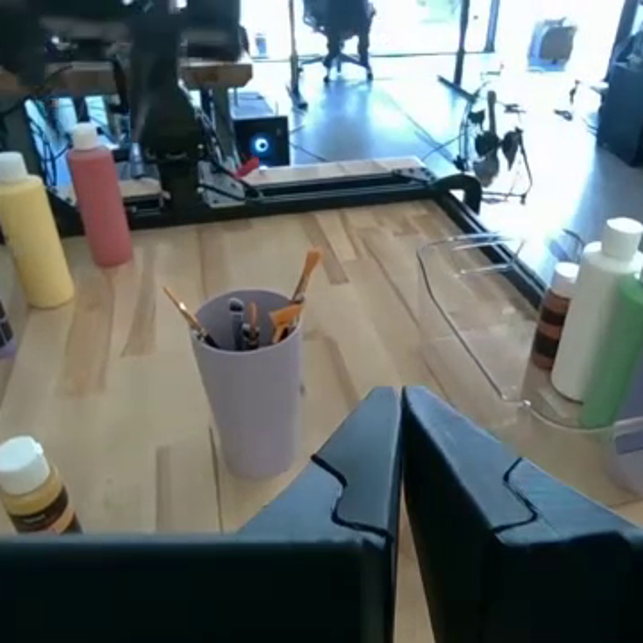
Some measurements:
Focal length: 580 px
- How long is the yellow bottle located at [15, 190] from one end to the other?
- 6.5in.
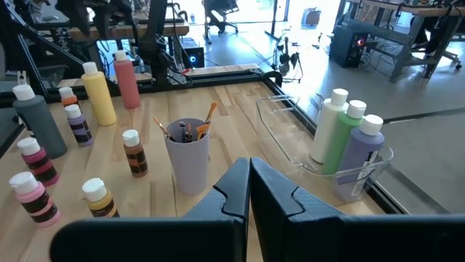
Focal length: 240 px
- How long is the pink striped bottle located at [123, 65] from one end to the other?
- 6.5in.
